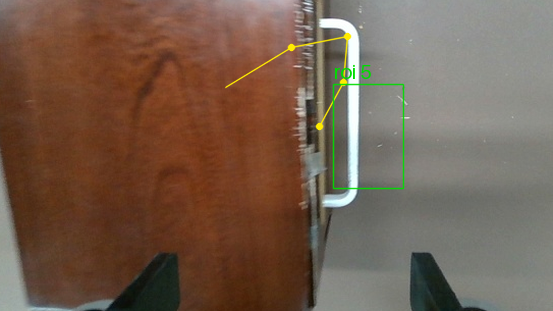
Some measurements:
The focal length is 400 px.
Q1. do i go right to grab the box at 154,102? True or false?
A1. false

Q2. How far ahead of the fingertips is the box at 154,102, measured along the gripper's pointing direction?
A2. about 14.1 centimeters

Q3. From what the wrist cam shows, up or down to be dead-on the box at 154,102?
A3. up

